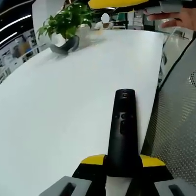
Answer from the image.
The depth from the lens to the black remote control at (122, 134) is 11.6 centimetres.
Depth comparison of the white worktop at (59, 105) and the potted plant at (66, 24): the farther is the potted plant.
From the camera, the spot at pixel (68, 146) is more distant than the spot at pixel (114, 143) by 3.3 centimetres.
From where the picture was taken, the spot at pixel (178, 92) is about 13.7 centimetres away.
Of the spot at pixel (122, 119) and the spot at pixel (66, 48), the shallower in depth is the spot at pixel (122, 119).
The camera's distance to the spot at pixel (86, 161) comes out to 8.7 centimetres.
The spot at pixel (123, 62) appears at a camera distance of 31.6 centimetres.
